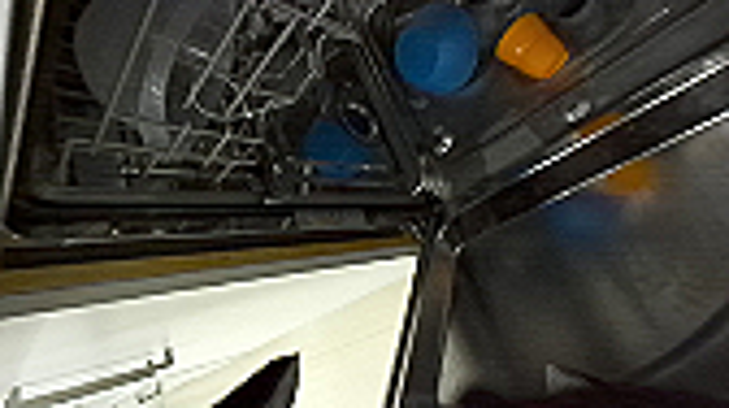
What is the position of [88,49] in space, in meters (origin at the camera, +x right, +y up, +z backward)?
(-0.225, 0.126, -0.320)

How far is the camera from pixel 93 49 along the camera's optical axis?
1.049 feet

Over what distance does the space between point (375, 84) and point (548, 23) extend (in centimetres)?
30.3

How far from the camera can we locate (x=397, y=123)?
2.324ft

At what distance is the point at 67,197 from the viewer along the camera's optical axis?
0.323 metres

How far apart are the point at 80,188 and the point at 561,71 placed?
587mm

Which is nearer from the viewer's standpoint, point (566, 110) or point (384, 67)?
point (566, 110)

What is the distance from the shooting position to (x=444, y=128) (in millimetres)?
691

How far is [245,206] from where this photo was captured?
0.434 m

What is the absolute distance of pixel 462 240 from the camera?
59.1cm

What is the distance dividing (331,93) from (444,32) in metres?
0.203

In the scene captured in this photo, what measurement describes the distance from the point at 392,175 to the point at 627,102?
345mm

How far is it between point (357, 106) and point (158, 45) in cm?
42.5

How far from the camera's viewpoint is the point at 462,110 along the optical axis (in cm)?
66.9

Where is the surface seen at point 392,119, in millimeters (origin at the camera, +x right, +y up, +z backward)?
(53, 154, -712)

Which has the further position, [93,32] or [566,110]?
[566,110]

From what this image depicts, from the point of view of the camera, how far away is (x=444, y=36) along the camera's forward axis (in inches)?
24.42

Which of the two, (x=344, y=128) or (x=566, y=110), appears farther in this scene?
(x=344, y=128)

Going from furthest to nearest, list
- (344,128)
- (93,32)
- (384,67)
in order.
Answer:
1. (384,67)
2. (344,128)
3. (93,32)

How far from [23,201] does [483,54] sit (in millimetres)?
615

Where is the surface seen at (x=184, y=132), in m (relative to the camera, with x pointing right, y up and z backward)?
(-0.150, 0.060, -0.328)

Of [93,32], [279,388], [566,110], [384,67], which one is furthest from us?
[384,67]

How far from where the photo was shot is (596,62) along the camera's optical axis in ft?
1.682
